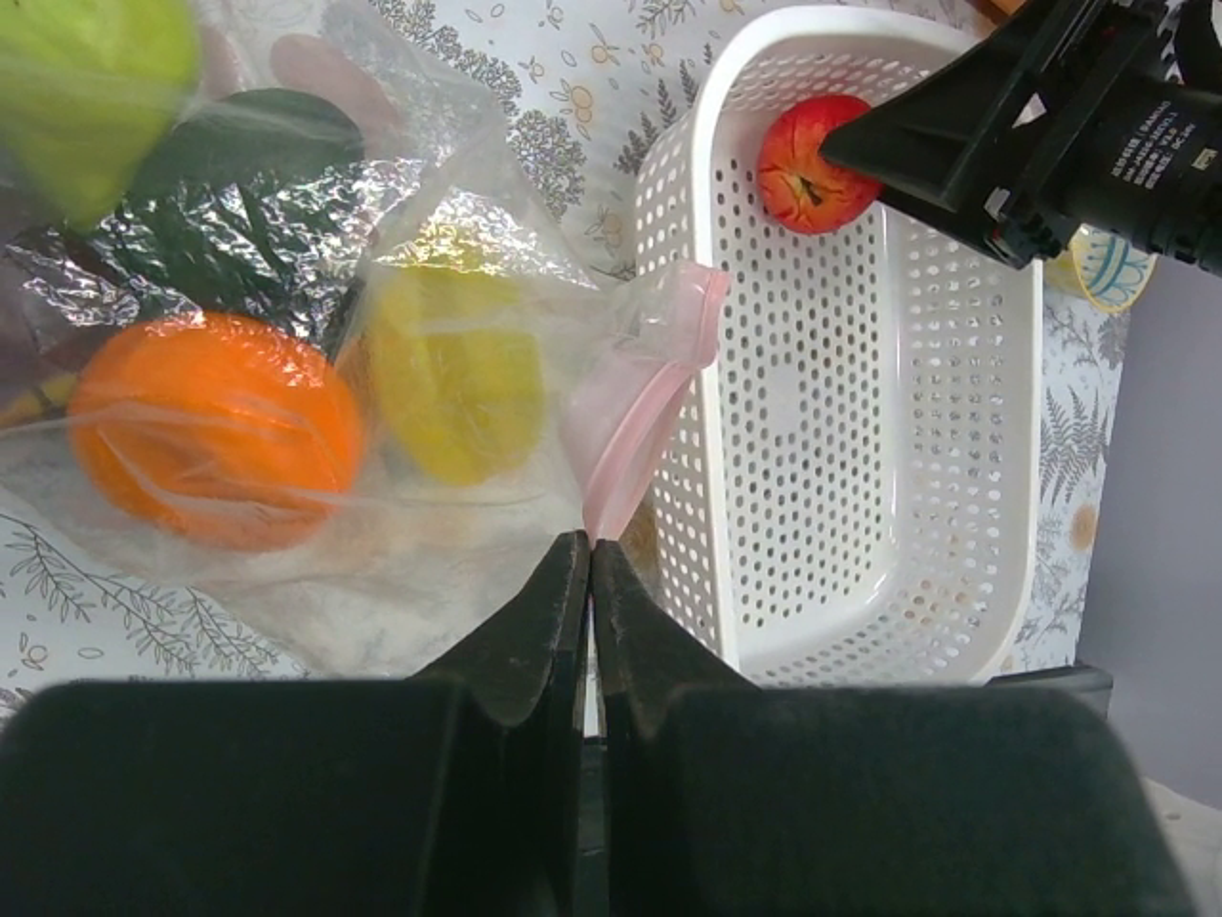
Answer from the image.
The estimated width of the yellow-green fruit @ [455, 377] is 0.068 m.
The yellow-green fruit @ [455, 377] lies at roughly 0.284 m from the camera.
Of the white basket @ [846, 488] and the red apple @ [812, 195], the one nearer the lens is the red apple.
The estimated distance from the white basket @ [846, 488] to the yellow-green fruit @ [455, 377] is 0.291 m.
